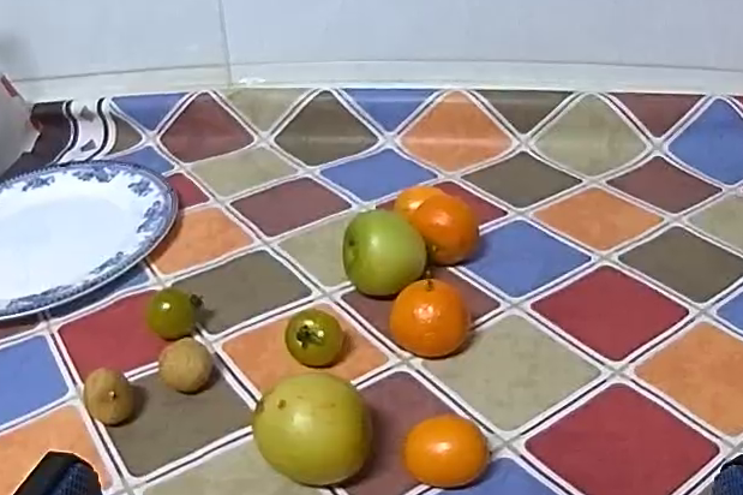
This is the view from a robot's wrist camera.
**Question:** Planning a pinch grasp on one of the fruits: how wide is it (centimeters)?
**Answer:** 5.1 cm wide.

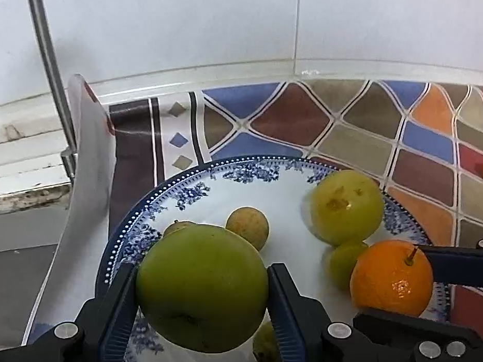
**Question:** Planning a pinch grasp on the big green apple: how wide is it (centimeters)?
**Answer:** 4.5 cm wide.

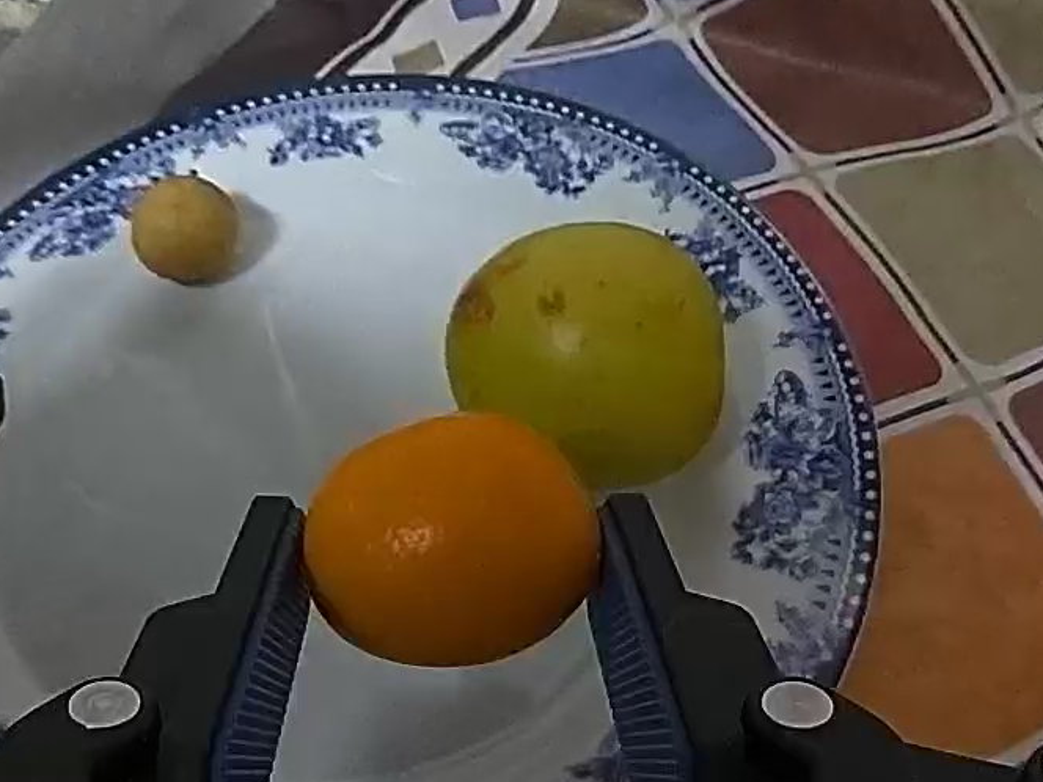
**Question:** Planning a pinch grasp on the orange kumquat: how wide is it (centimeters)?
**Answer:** 3.4 cm wide.

